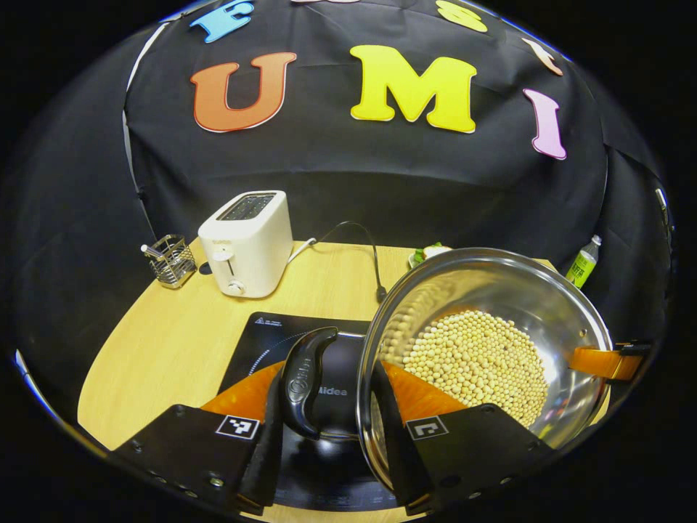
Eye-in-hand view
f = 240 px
Question: Less than 40cm between the lens and the point at [354, 229]?
Answer: No.

Question: depth check: the point at [165, 248] beyond the point at [477, 261]?
Answer: Yes.

Question: What's the depth of the point at [445, 272] in this frame? Measure in cm. Just the number.
Answer: 20.2

Question: How far does the point at [445, 272] sit from the point at [376, 134]? Measure in cm. Just the number.
Answer: 50.9

Question: Depth reading at the point at [319, 152]? Measure in cm. Just the number.
Answer: 54.9

Question: Camera distance of the point at [376, 134]? Measure in cm. Just the number.
Answer: 52.5

Question: Would the point at [510, 138] be more than 90cm from the camera in this shot?
Answer: No.

